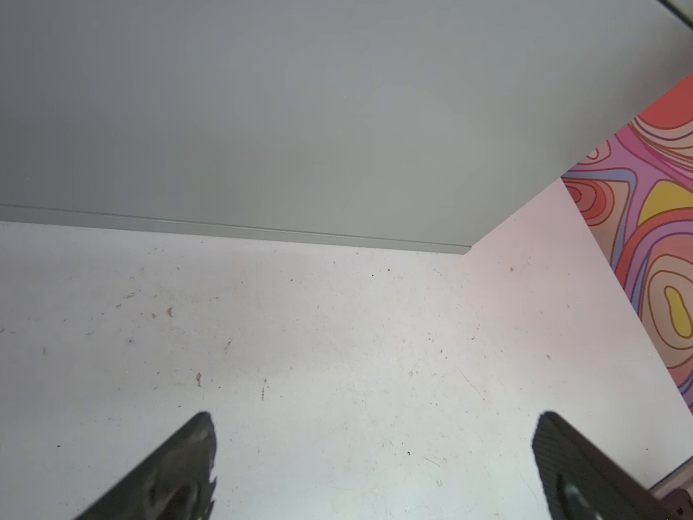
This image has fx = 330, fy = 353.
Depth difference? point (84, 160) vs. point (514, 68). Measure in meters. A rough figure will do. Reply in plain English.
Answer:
Roughly 0.04 meters.
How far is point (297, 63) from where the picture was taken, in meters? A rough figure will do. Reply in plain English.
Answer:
Approximately 0.21 meters.
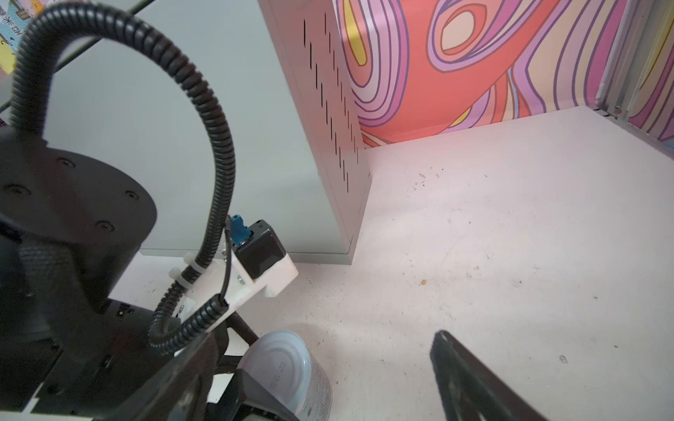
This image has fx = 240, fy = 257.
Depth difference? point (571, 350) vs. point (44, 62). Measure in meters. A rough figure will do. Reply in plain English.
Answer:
Roughly 0.13 meters.
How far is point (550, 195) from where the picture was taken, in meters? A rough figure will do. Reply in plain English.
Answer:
Approximately 0.33 meters.
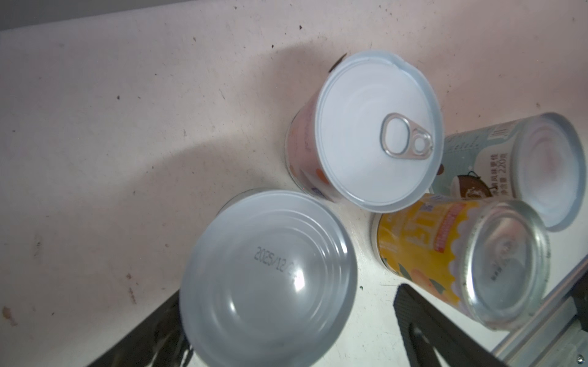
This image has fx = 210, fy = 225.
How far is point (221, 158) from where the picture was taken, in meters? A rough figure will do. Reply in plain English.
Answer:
Approximately 0.14 meters.
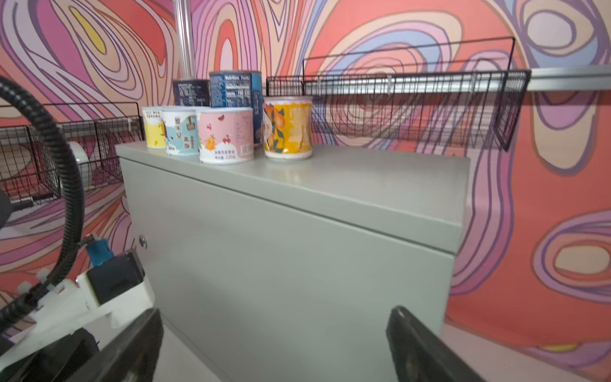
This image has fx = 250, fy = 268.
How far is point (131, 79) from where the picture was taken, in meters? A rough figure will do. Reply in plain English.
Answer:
Approximately 0.62 meters.
